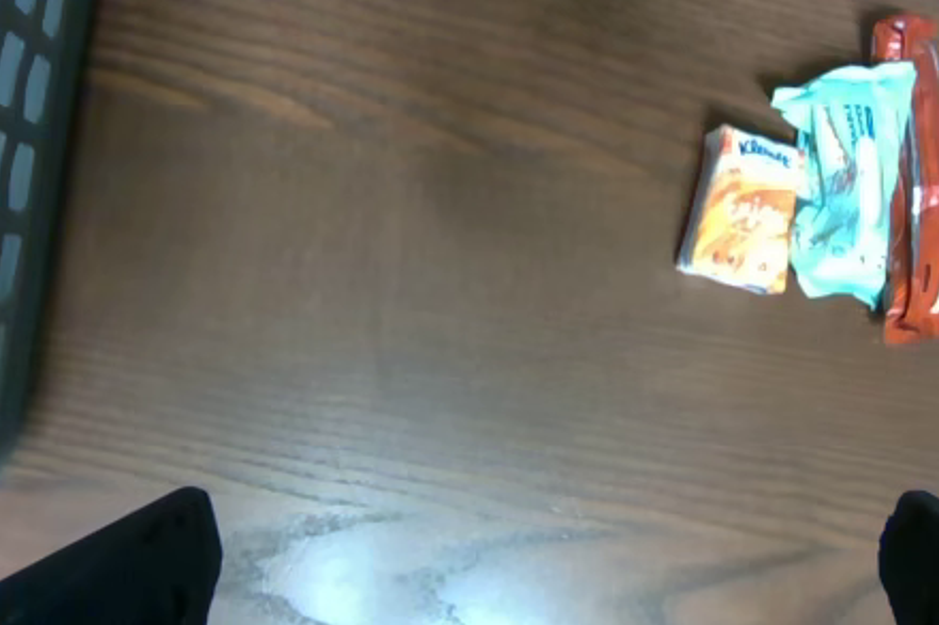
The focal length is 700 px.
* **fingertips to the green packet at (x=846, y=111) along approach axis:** 0.268 meters
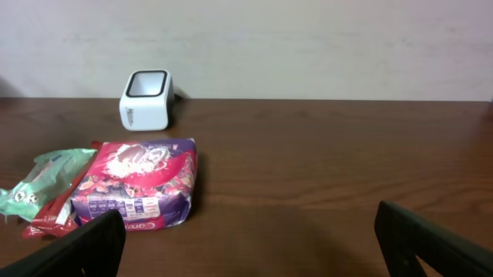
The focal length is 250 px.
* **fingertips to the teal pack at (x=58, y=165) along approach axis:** 0.205 meters
